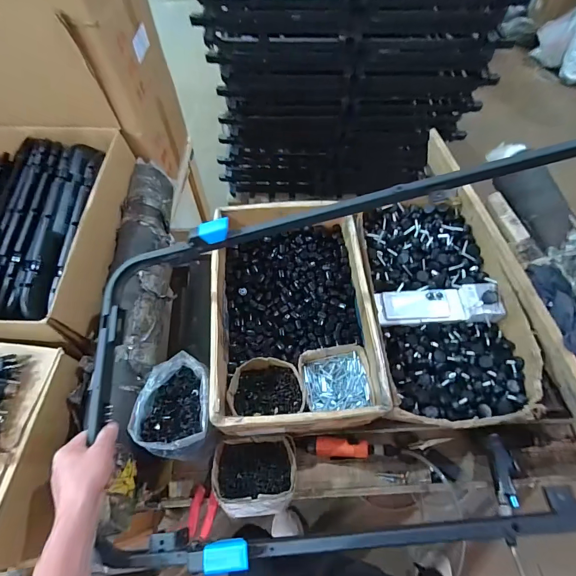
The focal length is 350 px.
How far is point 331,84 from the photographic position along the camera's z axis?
1.332 meters

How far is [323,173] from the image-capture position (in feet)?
5.709

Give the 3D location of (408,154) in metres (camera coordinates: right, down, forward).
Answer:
(0.680, -0.754, 1.936)

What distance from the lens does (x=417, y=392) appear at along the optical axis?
2.494 ft

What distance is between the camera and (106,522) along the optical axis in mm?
571

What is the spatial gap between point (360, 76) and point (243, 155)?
88.2 cm

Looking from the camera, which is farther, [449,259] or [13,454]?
[449,259]

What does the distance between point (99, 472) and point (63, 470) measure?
50 millimetres

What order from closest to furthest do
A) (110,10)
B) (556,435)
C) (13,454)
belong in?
(13,454) → (110,10) → (556,435)

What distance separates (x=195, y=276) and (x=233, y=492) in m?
0.580

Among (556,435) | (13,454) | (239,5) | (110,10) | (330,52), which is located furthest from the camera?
(330,52)

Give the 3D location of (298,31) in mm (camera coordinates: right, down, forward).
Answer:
(37, -889, 1185)

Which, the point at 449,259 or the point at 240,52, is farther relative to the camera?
the point at 240,52

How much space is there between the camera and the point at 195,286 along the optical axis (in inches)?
40.70

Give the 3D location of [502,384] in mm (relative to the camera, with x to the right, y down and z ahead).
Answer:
(473, 213, 763)

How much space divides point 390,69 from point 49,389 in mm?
1857

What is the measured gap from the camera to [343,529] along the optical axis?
1.225 metres

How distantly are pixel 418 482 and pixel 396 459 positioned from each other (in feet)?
0.199

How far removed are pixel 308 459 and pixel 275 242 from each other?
0.552 metres

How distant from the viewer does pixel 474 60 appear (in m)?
1.458

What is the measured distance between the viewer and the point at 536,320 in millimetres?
777

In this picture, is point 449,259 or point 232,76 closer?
point 449,259

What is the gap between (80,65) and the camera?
788 mm
